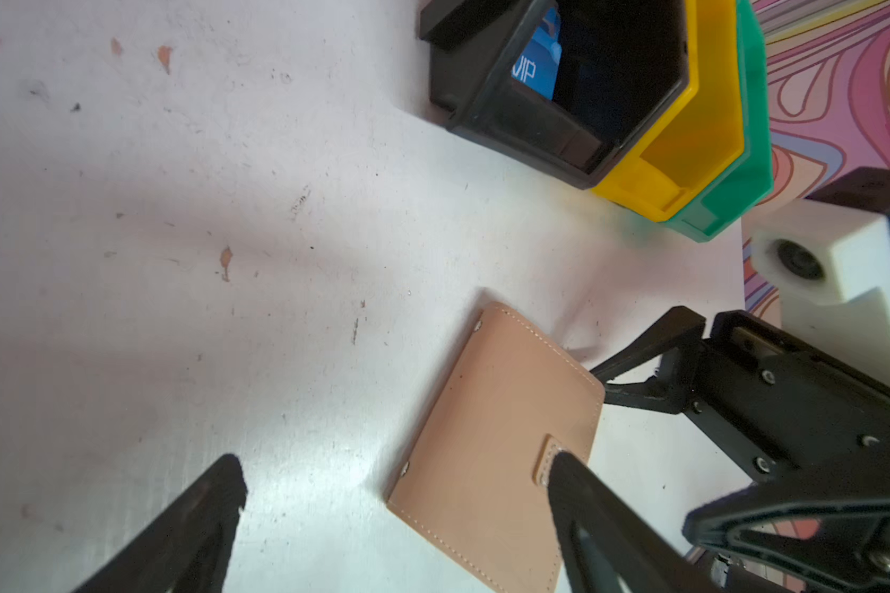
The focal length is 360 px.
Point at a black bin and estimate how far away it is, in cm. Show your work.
Location: (624, 64)
Edges: (430, 74), (688, 74)
Span in pixels = 688 - 430 = 258 px
Real span ≈ 13.1 cm
Depth = focal length × real span / span in pixels = 360 × 13.1 / 258 = 18.3 cm
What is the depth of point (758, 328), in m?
0.198
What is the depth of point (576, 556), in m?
0.082
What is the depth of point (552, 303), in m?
0.239
